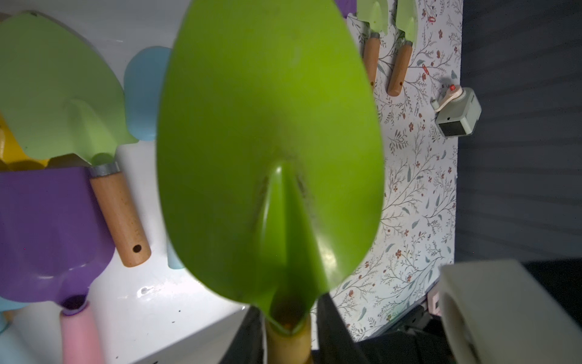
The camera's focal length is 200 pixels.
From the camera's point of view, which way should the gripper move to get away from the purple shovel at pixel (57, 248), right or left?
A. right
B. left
A. right
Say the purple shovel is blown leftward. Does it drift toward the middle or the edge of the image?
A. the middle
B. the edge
B. the edge
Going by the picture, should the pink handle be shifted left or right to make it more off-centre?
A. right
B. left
B. left
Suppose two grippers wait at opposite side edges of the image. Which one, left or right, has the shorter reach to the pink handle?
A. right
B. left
B. left
